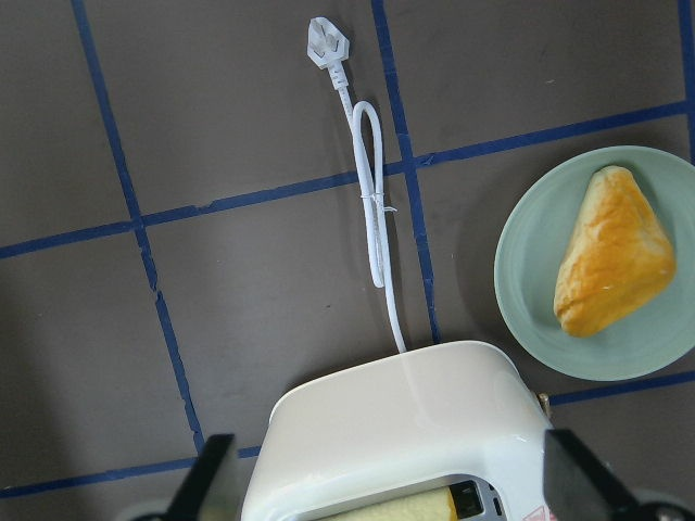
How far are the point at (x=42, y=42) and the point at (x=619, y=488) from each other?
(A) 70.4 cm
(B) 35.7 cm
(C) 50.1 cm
C
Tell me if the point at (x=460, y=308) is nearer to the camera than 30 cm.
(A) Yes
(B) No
B
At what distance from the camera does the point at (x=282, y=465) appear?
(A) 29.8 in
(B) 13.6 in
B
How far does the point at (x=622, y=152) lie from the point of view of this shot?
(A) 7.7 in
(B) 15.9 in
B
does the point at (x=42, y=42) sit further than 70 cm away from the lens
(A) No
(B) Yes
A
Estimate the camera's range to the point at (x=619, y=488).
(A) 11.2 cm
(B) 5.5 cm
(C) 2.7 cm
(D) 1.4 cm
A
